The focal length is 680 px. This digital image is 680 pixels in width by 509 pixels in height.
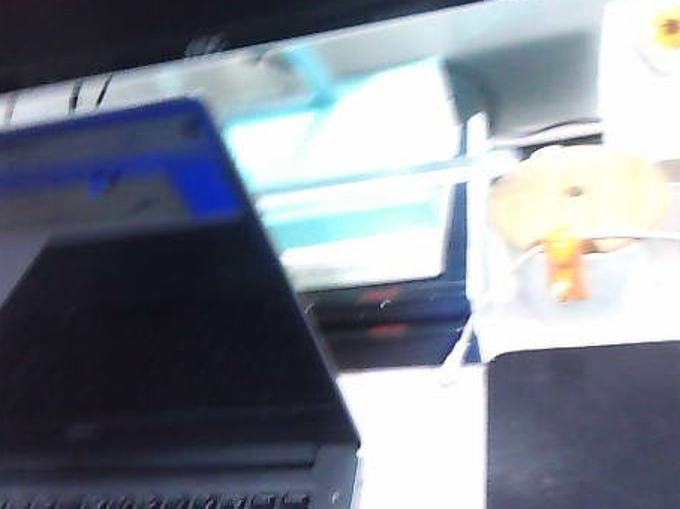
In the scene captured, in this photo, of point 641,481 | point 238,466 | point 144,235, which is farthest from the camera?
point 238,466

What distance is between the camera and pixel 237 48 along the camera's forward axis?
0.42 m

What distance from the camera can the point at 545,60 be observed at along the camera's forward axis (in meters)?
0.58

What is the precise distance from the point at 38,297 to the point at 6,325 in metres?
0.03

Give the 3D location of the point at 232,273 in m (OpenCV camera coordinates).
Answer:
(-0.047, 0.008, 0.303)

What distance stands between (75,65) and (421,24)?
0.918 feet

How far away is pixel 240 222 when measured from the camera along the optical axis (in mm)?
282

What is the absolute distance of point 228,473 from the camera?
389 mm

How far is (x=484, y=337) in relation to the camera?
417mm

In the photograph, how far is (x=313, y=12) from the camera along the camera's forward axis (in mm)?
400

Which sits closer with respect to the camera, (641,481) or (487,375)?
(641,481)

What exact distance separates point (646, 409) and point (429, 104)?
0.830 feet

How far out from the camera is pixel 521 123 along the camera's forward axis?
0.62 metres

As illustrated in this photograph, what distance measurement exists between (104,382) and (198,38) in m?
0.21

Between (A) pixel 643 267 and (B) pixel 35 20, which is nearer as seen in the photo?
(A) pixel 643 267

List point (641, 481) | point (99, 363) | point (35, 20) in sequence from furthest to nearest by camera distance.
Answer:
point (35, 20), point (99, 363), point (641, 481)

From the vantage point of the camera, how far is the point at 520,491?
0.34 metres

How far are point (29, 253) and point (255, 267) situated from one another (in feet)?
0.33

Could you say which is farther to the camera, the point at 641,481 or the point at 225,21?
the point at 225,21

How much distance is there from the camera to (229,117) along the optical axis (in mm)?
552

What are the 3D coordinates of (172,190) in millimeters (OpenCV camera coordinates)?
(-65, -25, 277)

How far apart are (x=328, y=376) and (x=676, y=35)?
0.889 ft

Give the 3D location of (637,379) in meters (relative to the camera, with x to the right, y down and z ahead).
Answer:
(0.168, 0.071, 0.373)
